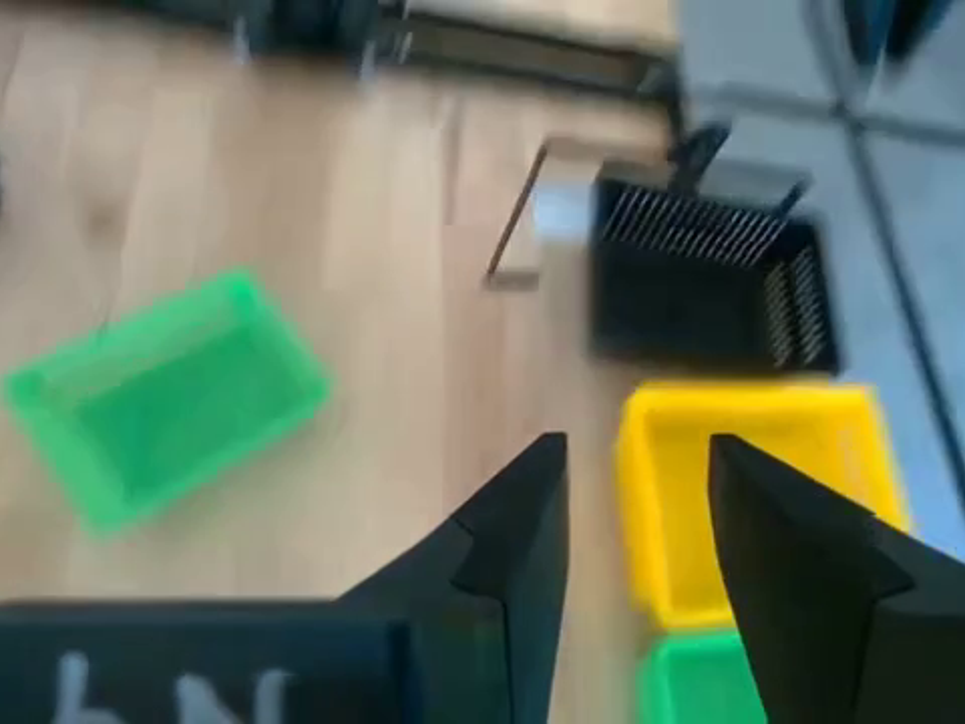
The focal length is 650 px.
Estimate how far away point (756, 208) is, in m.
0.420
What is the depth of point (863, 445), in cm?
37.4
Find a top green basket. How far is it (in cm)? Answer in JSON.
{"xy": [165, 395], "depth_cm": 45.5}
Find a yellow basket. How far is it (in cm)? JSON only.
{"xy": [809, 423], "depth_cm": 39.1}
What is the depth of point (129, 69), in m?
0.538
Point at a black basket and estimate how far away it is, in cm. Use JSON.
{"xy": [712, 300], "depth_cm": 44.2}
